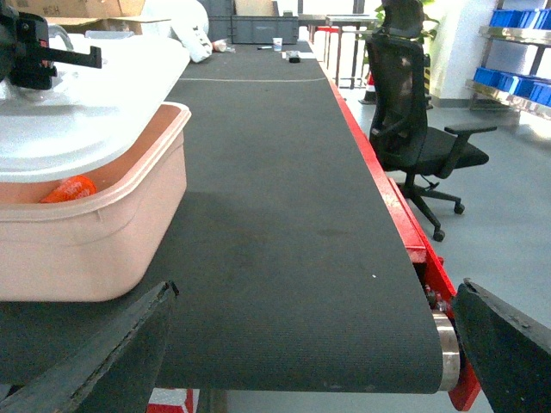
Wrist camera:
For alignment with the box at (87, 249), the direction of travel is left.
Along where the gripper points, the separation between its tips and the box at (87, 249) is 18.1 cm.
